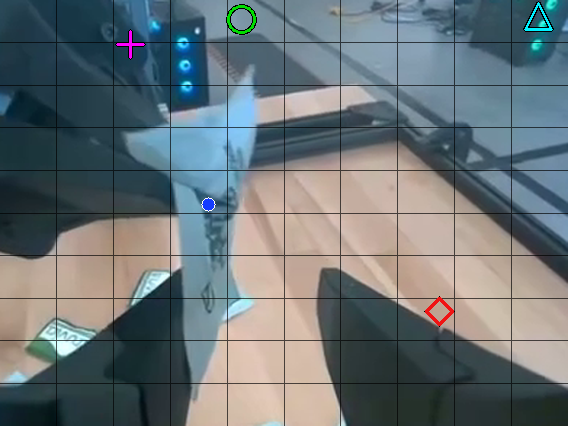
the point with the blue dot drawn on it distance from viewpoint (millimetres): 89
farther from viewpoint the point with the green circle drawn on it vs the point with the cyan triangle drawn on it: point with the green circle drawn on it
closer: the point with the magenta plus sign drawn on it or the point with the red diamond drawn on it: point with the magenta plus sign drawn on it
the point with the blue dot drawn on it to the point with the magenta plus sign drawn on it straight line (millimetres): 77
